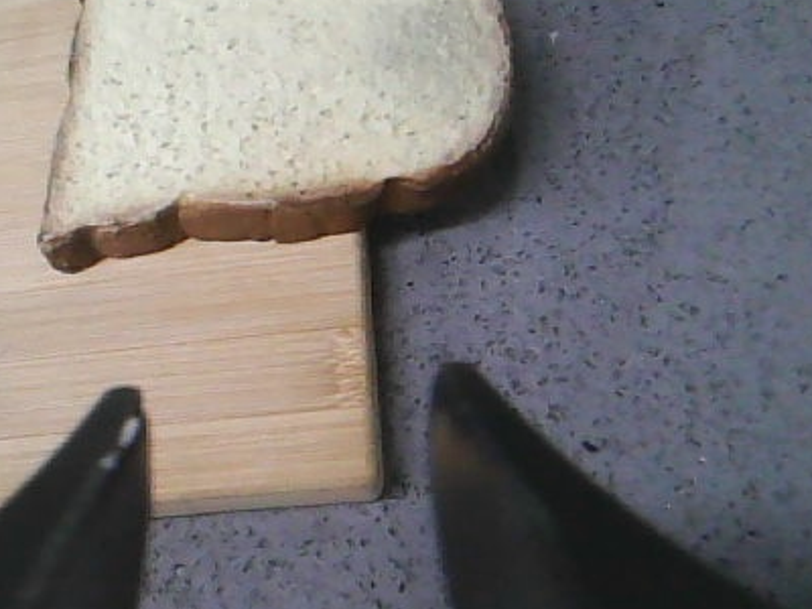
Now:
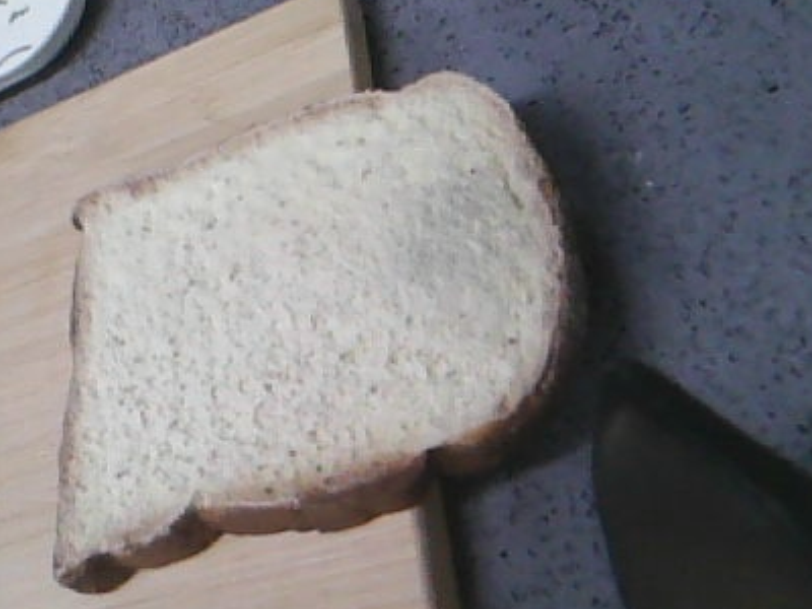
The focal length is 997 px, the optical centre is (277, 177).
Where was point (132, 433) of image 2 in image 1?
[125, 147]
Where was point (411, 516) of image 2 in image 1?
[352, 238]
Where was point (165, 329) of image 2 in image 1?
[162, 77]
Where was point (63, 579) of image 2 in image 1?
[48, 244]
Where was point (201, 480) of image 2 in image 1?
[188, 184]
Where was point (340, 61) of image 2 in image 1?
out of view
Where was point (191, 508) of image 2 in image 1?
[176, 203]
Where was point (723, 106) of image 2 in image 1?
[622, 10]
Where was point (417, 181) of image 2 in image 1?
[399, 2]
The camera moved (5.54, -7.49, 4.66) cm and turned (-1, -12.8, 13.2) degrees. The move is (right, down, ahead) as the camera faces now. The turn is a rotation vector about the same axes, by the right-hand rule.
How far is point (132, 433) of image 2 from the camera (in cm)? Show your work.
In image 1: (125, 147)
Lens distortion: small
Corrected for the turn = (125, 147) rotated by (1, 12.8, -13.2) degrees = (342, 140)
Shift in y = 140 - 433 = -293 px
Pixels from centre = 140 - 177 = -37 px
Depth = (focal length * move down - pixels from centre * move ahead) / shift = (997 * (-7.49) - (-37) * 4.66) / (-293) = (-7467.53 - (-172.42)) / (-293) = -7295.11 / (-293) = 24.9 cm
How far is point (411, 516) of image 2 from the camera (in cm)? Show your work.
In image 1: (352, 238)
Lens distortion: small
Corrected for the turn = (352, 238) rotated by (1, 12.8, -13.2) degrees = (592, 177)
Shift in y = 177 - 516 = -339 px
Pixels from centre = 177 - 177 = 0 px
Depth = (focal length * move down - pixels from centre * move ahead) / shift = (997 * (-7.49) - 0 * 4.66) / (-339) = (-7467.53 - 0) / (-339) = -7467.53 / (-339) = 22.0 cm
